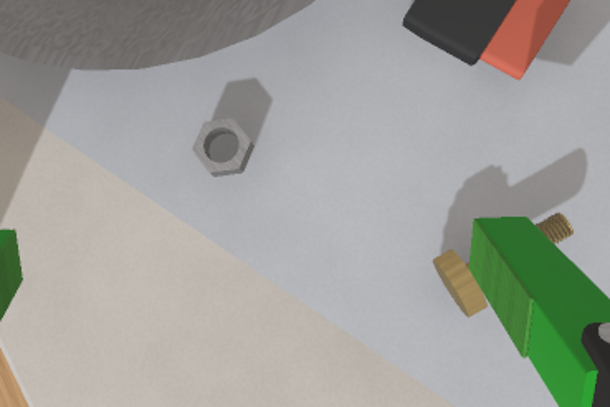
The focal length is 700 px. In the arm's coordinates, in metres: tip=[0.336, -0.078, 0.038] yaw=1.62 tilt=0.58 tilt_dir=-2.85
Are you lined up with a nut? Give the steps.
Nut: pixel (210, 134)
Going straight down, the gripper lands at: (269, 258)
Gap right in the picture ≈ -0.014 m
Gap up in the picture ≈ 0.030 m
Picture right, in the arm's axes = (cos(yaw), sin(yaw)) = (cos(1.62), sin(1.62)) = (-0.049, 0.999)
Picture up, in the arm's axes = (-sin(yaw), cos(yaw)) = (-0.999, -0.049)
Move = gap right × picture right + gap up × picture up = -0.014 × (-0.049, 0.999) + 0.030 × (-0.999, -0.049) = (-0.029, -0.015) m
Target = tip + move = (0.336, -0.078) + (-0.029, -0.015) = (0.307, -0.093) m
Length of the move = √((-0.029)² + (-0.015)²) = 0.033 m
Lined up (within 0.02 m)? 0.033 ≥ 0.02, so no
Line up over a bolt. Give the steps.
Bolt: pixel (467, 283)
Going straight down, the gripper lands at: (269, 258)
Gap right in the picture ≈ 0.044 m
Gap up in the picture ≈ -0.007 m
Picture right, in the arm's axes = (cos(yaw), sin(yaw)) = (cos(1.62), sin(1.62)) = (-0.049, 0.999)
Picture up, in the arm's axes = (-sin(yaw), cos(yaw)) = (-0.999, -0.049)
Move = gap right × picture right + gap up × picture up = 0.044 × (-0.049, 0.999) + (-0.007) × (-0.999, -0.049) = (0.005, 0.044) m
Target = tip + move = (0.336, -0.078) + (0.005, 0.044) = (0.341, -0.034) m
Length of the move = √(0.005² + 0.044²) = 0.044 m
Lined up before the move (within 0.02 m)? 0.044 ≥ 0.02, so no
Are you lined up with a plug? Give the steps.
Plug: pixel (488, 5)
Going straight down, the gripper lands at: (269, 258)
Gap right in the picture ≈ 0.055 m
Gap up in the picture ≈ 0.057 m
Picture right, in the arm's axes = (cos(yaw), sin(yaw)) = (cos(1.62), sin(1.62)) = (-0.049, 0.999)
Picture up, in the arm's axes = (-sin(yaw), cos(yaw)) = (-0.999, -0.049)
Move = gap right × picture right + gap up × picture up = 0.055 × (-0.049, 0.999) + 0.057 × (-0.999, -0.049) = (-0.060, 0.052) m
Target = tip + move = (0.336, -0.078) + (-0.060, 0.052) = (0.276, -0.026) m
Length of the move = √((-0.060)² + 0.052²) = 0.079 m
Lined up (within 0.02 m)? 0.079 ≥ 0.02, so no
